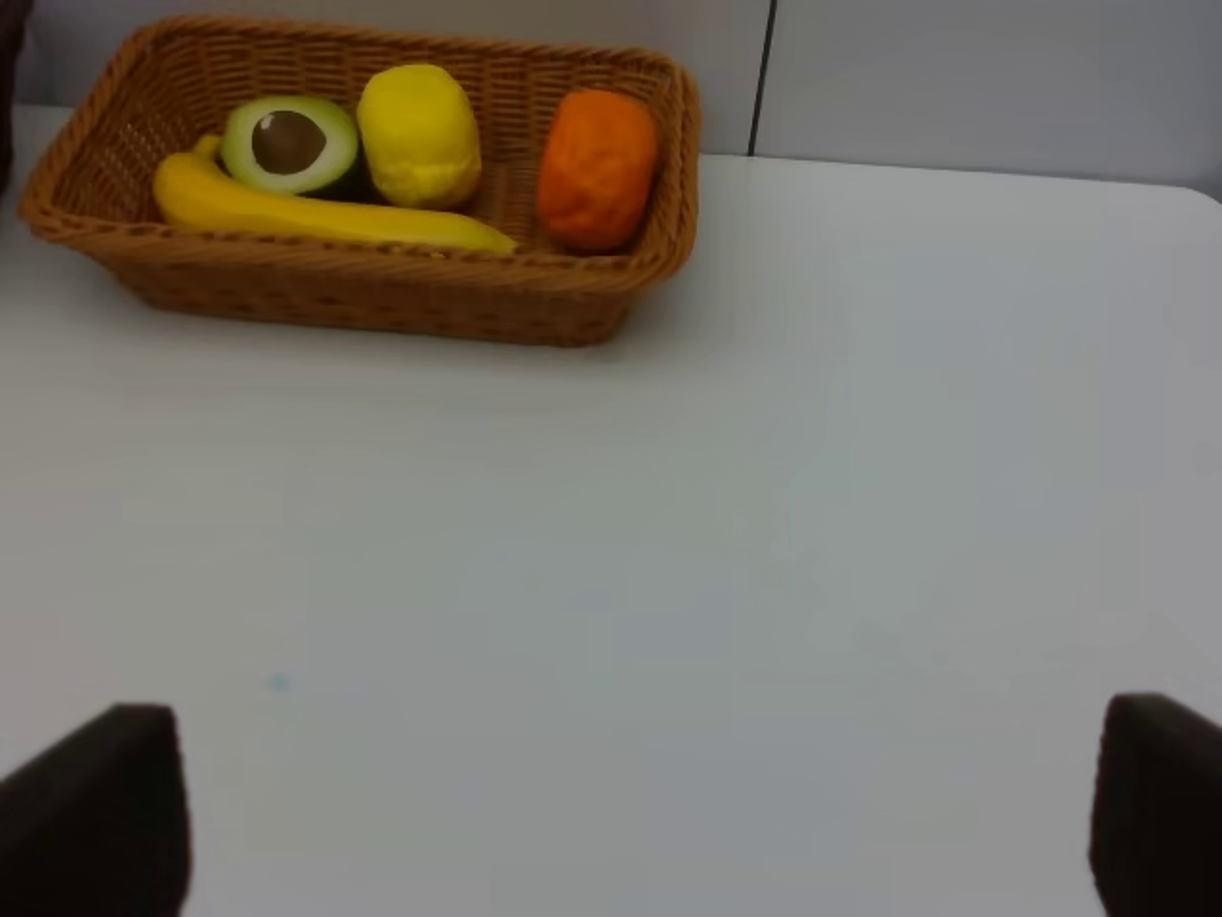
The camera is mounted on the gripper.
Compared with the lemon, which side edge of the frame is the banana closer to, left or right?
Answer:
left
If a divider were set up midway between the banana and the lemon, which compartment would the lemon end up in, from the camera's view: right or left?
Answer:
right
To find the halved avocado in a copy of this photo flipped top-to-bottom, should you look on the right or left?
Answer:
left
